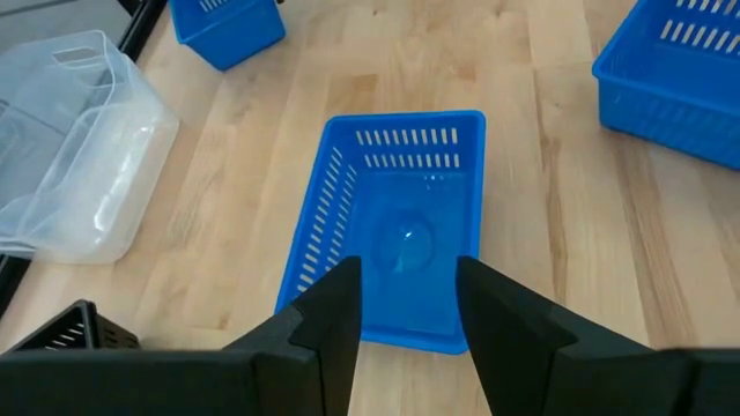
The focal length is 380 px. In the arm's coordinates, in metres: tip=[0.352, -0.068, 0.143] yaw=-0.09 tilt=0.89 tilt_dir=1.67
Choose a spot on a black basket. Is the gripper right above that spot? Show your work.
Black basket: at (78, 329)
Where the gripper would land: (436, 338)
Offset right in the image ≈ -0.257 m
Offset up in the image ≈ 0.022 m
Image right, in the arm's axes = (cos(yaw), sin(yaw)) = (cos(-0.09), sin(-0.09)) = (0.996, -0.090)
Image up, in the arm's axes = (-sin(yaw), cos(yaw)) = (0.090, 0.996)
Move = offset right × image right + offset up × image up = -0.257 × (0.996, -0.090) + 0.022 × (0.090, 0.996) = (-0.254, 0.045) m
Target = tip + move = (0.352, -0.068) + (-0.254, 0.045) = (0.098, -0.023) m
Distance to move = √((-0.254)² + 0.045²) = 0.258 m
Lined up (within 0.02 m)? 0.258 ≥ 0.02, so no
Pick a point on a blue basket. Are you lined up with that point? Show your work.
Blue basket: at (666, 67)
Where the gripper would land: (436, 338)
Offset right in the image ≈ 0.187 m
Offset up in the image ≈ 0.195 m
Image right, in the arm's axes = (cos(yaw), sin(yaw)) = (cos(-0.09), sin(-0.09)) = (0.996, -0.090)
Image up, in the arm's axes = (-sin(yaw), cos(yaw)) = (0.090, 0.996)
Move = offset right × image right + offset up × image up = 0.187 × (0.996, -0.090) + 0.195 × (0.090, 0.996) = (0.204, 0.177) m
Target = tip + move = (0.352, -0.068) + (0.204, 0.177) = (0.556, 0.109) m
Distance to move = √(0.204² + 0.177²) = 0.270 m
Lined up (within 0.02 m)? 0.270 ≥ 0.02, so no
